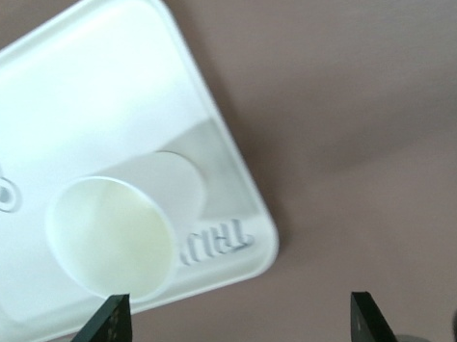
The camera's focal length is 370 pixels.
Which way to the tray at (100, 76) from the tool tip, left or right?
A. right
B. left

B. left

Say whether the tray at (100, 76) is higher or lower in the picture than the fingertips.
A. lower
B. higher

B. higher

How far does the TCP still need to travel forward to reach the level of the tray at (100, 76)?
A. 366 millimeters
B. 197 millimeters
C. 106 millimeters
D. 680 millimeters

C. 106 millimeters

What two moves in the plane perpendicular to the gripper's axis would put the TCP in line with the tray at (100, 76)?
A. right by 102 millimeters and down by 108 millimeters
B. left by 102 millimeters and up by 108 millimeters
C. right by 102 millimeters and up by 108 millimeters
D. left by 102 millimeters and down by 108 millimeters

B. left by 102 millimeters and up by 108 millimeters

